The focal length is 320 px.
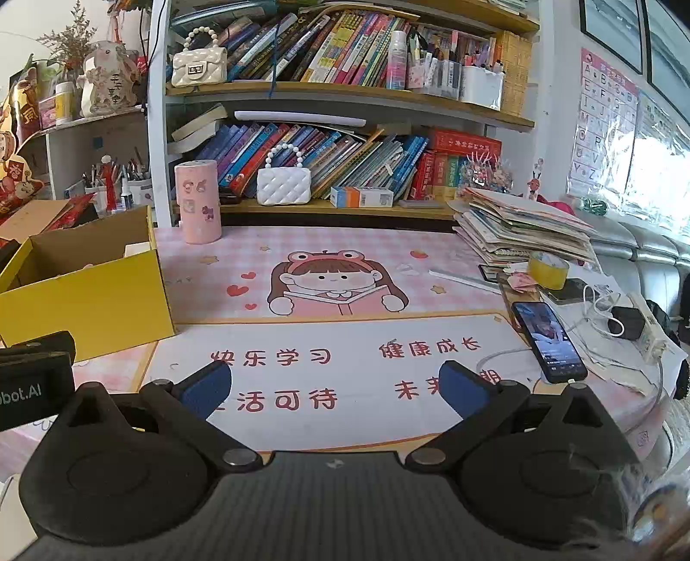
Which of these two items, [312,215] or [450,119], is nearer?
[312,215]

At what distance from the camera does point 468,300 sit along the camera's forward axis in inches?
19.60

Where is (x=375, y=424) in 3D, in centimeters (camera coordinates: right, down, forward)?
(4.1, 13.3, 29.0)

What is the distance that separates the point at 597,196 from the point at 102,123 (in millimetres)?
2059

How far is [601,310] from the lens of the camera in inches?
17.87

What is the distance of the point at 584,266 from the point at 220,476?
94.0 cm

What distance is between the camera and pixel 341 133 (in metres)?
0.73

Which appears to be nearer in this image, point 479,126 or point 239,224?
point 239,224

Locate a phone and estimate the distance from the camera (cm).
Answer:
(549,341), 38.2 cm

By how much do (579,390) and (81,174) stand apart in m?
1.22

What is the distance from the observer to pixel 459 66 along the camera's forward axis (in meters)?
0.58

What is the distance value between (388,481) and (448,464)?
13mm

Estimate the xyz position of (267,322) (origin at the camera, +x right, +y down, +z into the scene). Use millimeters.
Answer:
(-87, 48, 421)

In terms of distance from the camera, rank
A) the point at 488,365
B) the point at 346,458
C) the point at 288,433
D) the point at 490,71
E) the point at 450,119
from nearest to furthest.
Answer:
the point at 346,458 < the point at 288,433 < the point at 488,365 < the point at 490,71 < the point at 450,119

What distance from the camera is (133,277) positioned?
31.0 cm

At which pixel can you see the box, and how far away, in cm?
(93, 294), 28.9 cm

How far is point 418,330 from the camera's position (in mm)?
424

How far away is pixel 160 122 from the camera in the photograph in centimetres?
58.4

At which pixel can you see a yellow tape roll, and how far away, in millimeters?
(549, 270), 508 millimeters

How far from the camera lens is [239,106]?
692mm
